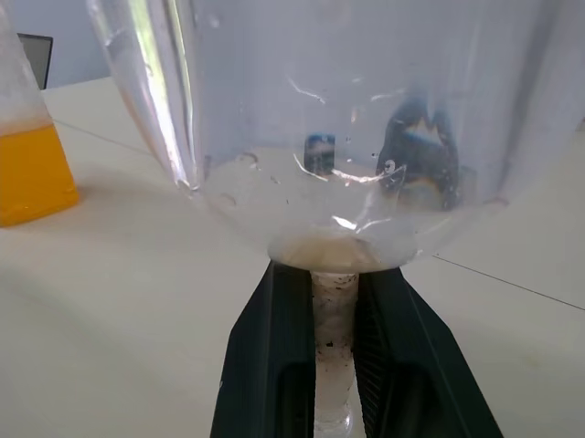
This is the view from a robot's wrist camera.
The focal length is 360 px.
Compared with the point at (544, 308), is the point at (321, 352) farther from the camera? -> nope
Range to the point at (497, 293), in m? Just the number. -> 0.18
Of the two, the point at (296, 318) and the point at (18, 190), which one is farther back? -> point at (18, 190)
